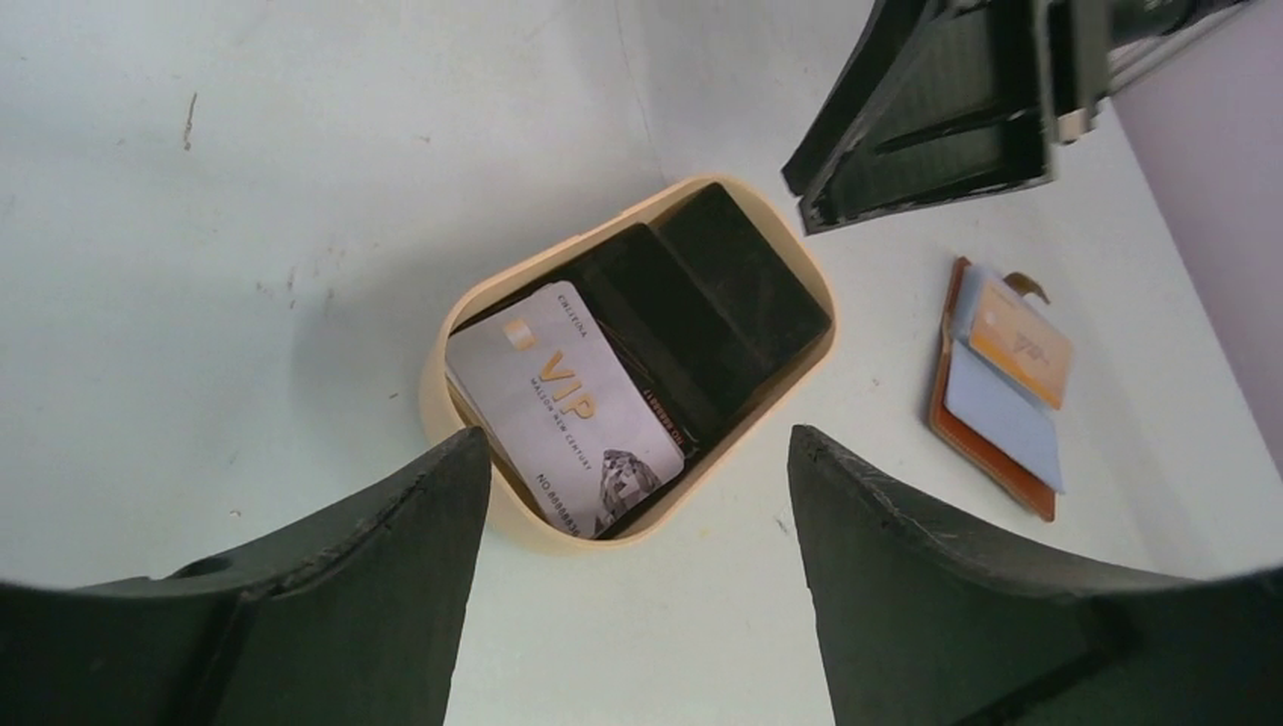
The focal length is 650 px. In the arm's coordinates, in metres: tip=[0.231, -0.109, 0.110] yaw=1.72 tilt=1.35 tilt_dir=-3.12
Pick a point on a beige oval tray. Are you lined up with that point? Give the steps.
Beige oval tray: at (515, 518)
Spot straight below the gripper: (536, 504)
Offset right in the picture ≈ -0.003 m
Offset up in the picture ≈ -0.003 m
Picture right, in the arm's axes = (cos(yaw), sin(yaw)) = (cos(1.72), sin(1.72)) = (-0.149, 0.989)
Picture up, in the arm's axes = (-sin(yaw), cos(yaw)) = (-0.989, -0.149)
Move = offset right × picture right + offset up × picture up = -0.003 × (-0.149, 0.989) + (-0.003) × (-0.989, -0.149) = (0.003, -0.003) m
New position = tip + move = (0.231, -0.109) + (0.003, -0.003) = (0.234, -0.112) m
Distance to move = √(0.003² + (-0.003)²) = 0.004 m
Lined up (within 0.02 m)? 0.004 < 0.02, so yes
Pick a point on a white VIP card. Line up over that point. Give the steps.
White VIP card: at (540, 378)
Spot straight below the gripper: (536, 504)
Offset right in the picture ≈ 0.003 m
Offset up in the picture ≈ 0.048 m
Picture right, in the arm's axes = (cos(yaw), sin(yaw)) = (cos(1.72), sin(1.72)) = (-0.149, 0.989)
Picture up, in the arm's axes = (-sin(yaw), cos(yaw)) = (-0.989, -0.149)
Move = offset right × picture right + offset up × picture up = 0.003 × (-0.149, 0.989) + 0.048 × (-0.989, -0.149) = (-0.048, -0.004) m
New position = tip + move = (0.231, -0.109) + (-0.048, -0.004) = (0.183, -0.113) m
Distance to move = √((-0.048)² + (-0.004)²) = 0.048 m
Already lined up (within 0.02 m)? 0.048 ≥ 0.02, so no
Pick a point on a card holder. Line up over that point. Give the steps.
Card holder: at (1035, 495)
Spot straight below the gripper: (536, 504)
Offset right in the picture ≈ 0.313 m
Offset up in the picture ≈ 0.042 m
Picture right, in the arm's axes = (cos(yaw), sin(yaw)) = (cos(1.72), sin(1.72)) = (-0.149, 0.989)
Picture up, in the arm's axes = (-sin(yaw), cos(yaw)) = (-0.989, -0.149)
Move = offset right × picture right + offset up × picture up = 0.313 × (-0.149, 0.989) + 0.042 × (-0.989, -0.149) = (-0.088, 0.303) m
New position = tip + move = (0.231, -0.109) + (-0.088, 0.303) = (0.143, 0.194) m
Distance to move = √((-0.088)² + 0.303²) = 0.316 m
Already lined up (within 0.02 m)? 0.316 ≥ 0.02, so no
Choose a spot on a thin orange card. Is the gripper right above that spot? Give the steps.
Thin orange card: at (1017, 341)
Spot straight below the gripper: (536, 504)
Offset right in the picture ≈ 0.324 m
Offset up in the picture ≈ 0.142 m
Picture right, in the arm's axes = (cos(yaw), sin(yaw)) = (cos(1.72), sin(1.72)) = (-0.149, 0.989)
Picture up, in the arm's axes = (-sin(yaw), cos(yaw)) = (-0.989, -0.149)
Move = offset right × picture right + offset up × picture up = 0.324 × (-0.149, 0.989) + 0.142 × (-0.989, -0.149) = (-0.189, 0.299) m
New position = tip + move = (0.231, -0.109) + (-0.189, 0.299) = (0.042, 0.190) m
Distance to move = √((-0.189)² + 0.299²) = 0.354 m
Lined up (within 0.02 m)? 0.354 ≥ 0.02, so no
